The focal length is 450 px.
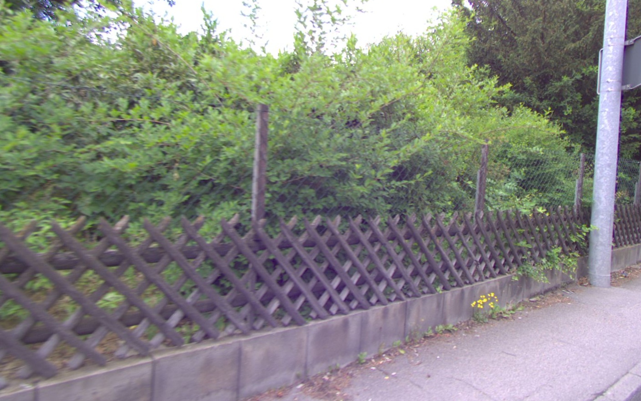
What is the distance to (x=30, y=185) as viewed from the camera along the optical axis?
3016mm

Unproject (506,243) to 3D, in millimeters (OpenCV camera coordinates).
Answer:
(1933, 427, 4657)

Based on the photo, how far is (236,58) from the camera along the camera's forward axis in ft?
9.87

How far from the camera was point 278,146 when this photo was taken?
11.7 feet

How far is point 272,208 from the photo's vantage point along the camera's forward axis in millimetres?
3717

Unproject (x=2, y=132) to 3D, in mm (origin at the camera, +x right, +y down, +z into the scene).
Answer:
(-1997, -412, 2896)

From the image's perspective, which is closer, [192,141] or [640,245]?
[192,141]

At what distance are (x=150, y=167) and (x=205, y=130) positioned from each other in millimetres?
473

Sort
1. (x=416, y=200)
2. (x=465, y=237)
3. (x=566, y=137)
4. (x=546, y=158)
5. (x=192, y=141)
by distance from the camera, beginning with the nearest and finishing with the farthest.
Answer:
(x=192, y=141), (x=465, y=237), (x=416, y=200), (x=546, y=158), (x=566, y=137)

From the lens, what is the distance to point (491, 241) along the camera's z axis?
175 inches

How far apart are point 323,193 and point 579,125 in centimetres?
635

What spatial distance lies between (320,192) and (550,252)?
3.26m

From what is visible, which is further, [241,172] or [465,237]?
[465,237]

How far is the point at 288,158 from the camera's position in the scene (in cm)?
340

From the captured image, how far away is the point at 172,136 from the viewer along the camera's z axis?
3.14 m

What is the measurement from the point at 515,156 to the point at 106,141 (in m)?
5.67

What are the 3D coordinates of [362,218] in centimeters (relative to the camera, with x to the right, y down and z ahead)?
(36, 15, 388)

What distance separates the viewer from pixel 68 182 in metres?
3.26

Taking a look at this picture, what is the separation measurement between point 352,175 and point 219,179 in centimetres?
111

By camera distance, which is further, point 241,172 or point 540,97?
point 540,97

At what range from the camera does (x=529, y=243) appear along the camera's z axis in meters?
4.78

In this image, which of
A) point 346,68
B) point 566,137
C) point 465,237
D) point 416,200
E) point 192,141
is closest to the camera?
point 346,68

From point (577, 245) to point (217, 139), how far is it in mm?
4956
